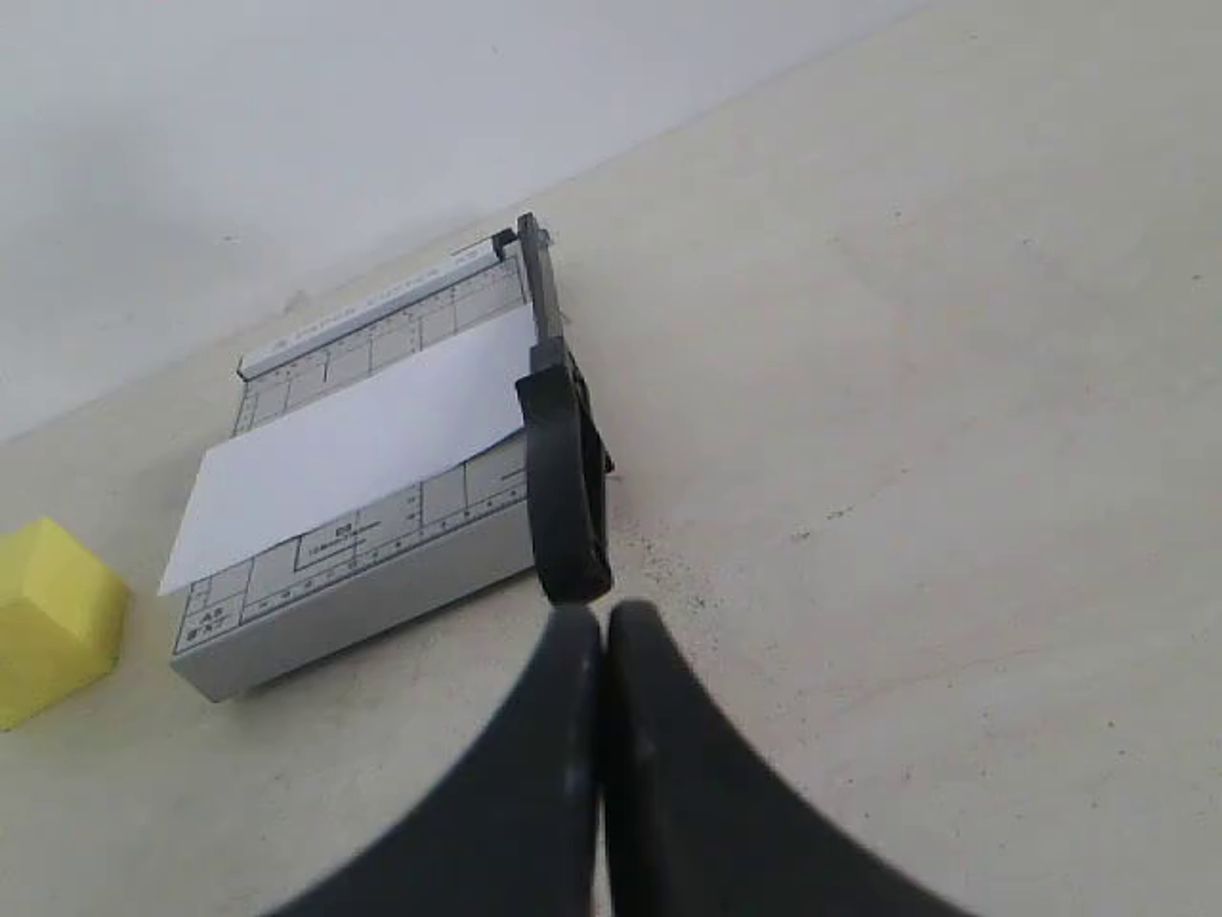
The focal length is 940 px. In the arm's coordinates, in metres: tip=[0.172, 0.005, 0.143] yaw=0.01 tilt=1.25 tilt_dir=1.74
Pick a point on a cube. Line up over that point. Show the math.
Cube: at (62, 600)
Spot straight below the gripper: below the picture
Error right in the picture: about -0.331 m
Error up in the picture: about 0.207 m
Picture right, in the arm's axes = (cos(yaw), sin(yaw)) = (cos(0.01), sin(0.01)) = (1.000, 0.010)
Picture up, in the arm's axes = (-sin(yaw), cos(yaw)) = (-0.010, 1.000)
Move = error right * picture right + error up * picture up = -0.331 * (1.000, 0.010) + 0.207 * (-0.010, 1.000) = (-0.333, 0.204) m
Goal = tip + move = (0.172, 0.005) + (-0.333, 0.204) = (-0.161, 0.209) m
Distance to move = sqrt((-0.333)^2 + 0.204^2) = 0.391 m
Lined up to begin with (within 0.02 m)? 0.391 >= 0.02, so no
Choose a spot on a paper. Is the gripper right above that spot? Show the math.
Paper: at (434, 409)
Spot straight below the gripper: below the picture
Error right in the picture: about -0.142 m
Error up in the picture: about 0.257 m
Picture right, in the arm's axes = (cos(yaw), sin(yaw)) = (cos(0.01), sin(0.01)) = (1.000, 0.010)
Picture up, in the arm's axes = (-sin(yaw), cos(yaw)) = (-0.010, 1.000)
Move = error right * picture right + error up * picture up = -0.142 * (1.000, 0.010) + 0.257 * (-0.010, 1.000) = (-0.145, 0.256) m
Goal = tip + move = (0.172, 0.005) + (-0.145, 0.256) = (0.027, 0.261) m
Distance to move = sqrt((-0.145)^2 + 0.256^2) = 0.294 m
Lined up (within 0.02 m)? 0.294 >= 0.02, so no
